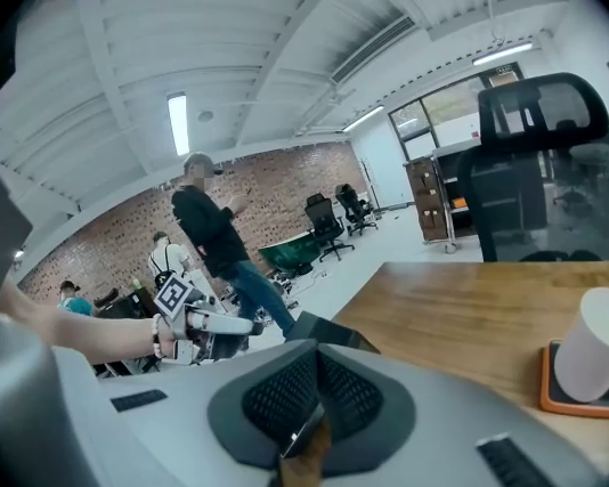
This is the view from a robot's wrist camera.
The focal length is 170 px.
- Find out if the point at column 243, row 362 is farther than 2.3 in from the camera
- Yes
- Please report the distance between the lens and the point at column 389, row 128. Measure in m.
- Somewhere near 3.315 m.
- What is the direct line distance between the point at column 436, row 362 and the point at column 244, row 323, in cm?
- Around 28.7 cm.
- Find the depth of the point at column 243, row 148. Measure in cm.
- Close to 292.9 cm.
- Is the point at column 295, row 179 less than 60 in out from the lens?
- No
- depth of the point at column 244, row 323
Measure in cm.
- About 25.1 cm from the camera.
